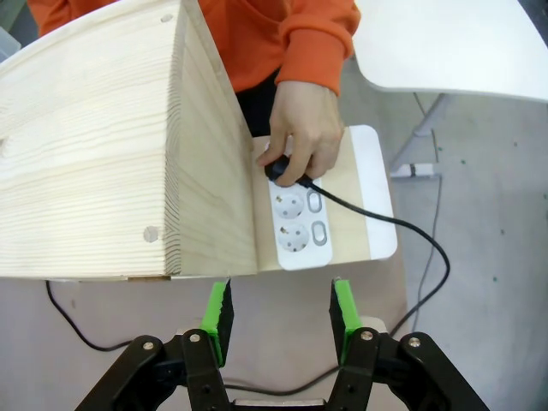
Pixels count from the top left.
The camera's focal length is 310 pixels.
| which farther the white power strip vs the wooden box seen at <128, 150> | The white power strip |
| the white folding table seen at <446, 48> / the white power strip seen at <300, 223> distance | 529 millimeters |
